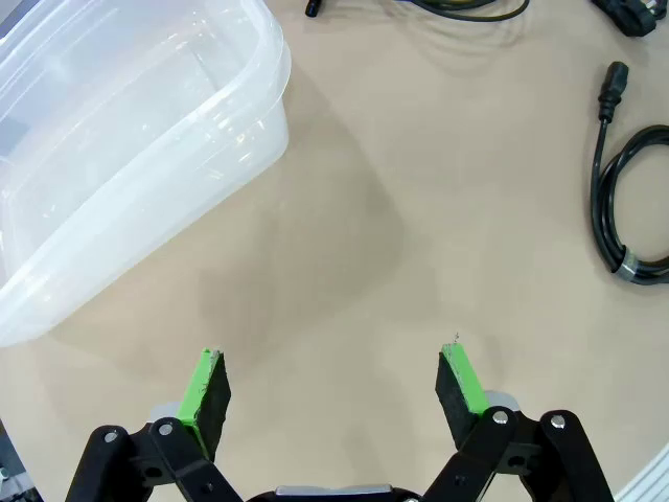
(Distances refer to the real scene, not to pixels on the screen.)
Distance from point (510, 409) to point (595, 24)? Approx. 35.7 centimeters
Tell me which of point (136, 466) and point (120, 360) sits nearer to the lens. Point (136, 466)
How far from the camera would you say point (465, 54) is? Approx. 25.3 centimeters
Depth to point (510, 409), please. Approx. 9.9 centimeters
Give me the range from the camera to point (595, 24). Approx. 24.2 centimeters
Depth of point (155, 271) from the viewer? Approx. 26.2 centimeters
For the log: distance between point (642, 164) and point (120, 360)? Approx. 44.8 centimeters
